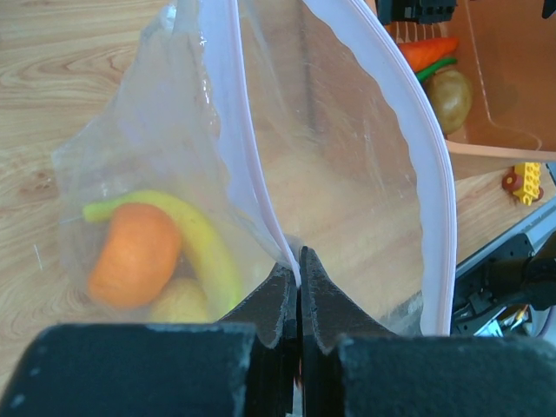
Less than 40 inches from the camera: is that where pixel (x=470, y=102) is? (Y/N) Y
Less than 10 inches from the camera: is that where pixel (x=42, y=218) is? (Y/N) N
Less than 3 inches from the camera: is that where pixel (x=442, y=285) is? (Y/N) N
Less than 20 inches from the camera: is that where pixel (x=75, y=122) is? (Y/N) Y
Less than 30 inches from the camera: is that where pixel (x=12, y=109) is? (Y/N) Y
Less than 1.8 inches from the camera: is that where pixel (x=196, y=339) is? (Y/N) Y
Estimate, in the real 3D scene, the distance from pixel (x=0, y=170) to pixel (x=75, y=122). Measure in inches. 2.9 inches
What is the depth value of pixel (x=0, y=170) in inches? 13.3 inches
